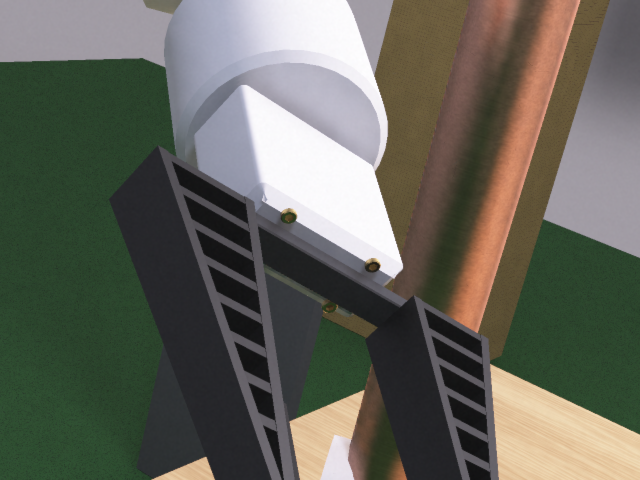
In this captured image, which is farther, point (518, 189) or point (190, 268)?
point (518, 189)

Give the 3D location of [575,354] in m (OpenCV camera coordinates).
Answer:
(0.797, 0.357, 4.156)

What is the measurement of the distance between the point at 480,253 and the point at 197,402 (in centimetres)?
31.9

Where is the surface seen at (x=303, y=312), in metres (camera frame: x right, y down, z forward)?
(-0.031, 0.138, 2.544)

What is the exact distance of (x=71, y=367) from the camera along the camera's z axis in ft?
10.605

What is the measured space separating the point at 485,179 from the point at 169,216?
27.9 centimetres

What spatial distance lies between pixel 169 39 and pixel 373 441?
0.278m

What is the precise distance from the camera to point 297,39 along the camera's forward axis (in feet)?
1.419

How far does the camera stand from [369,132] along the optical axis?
44.9 cm

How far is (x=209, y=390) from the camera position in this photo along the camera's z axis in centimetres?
32.0

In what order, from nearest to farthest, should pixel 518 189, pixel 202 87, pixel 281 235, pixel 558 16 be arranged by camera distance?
pixel 281 235 < pixel 202 87 < pixel 558 16 < pixel 518 189

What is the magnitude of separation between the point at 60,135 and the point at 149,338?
5.888 ft

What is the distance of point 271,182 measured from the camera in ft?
1.275

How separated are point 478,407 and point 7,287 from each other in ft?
10.918

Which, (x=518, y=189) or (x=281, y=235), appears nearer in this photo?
(x=281, y=235)

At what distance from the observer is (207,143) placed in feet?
1.390

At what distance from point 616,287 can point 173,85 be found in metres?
4.629

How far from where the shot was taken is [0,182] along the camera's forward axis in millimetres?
4400

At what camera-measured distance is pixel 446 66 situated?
3600 millimetres

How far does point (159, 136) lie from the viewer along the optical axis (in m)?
5.406

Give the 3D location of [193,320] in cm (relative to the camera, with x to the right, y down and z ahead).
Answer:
(-3.1, 2.0, 33.0)

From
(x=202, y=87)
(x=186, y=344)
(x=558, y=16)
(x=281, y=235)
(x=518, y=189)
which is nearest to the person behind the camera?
(x=186, y=344)

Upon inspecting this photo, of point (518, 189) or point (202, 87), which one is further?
point (518, 189)
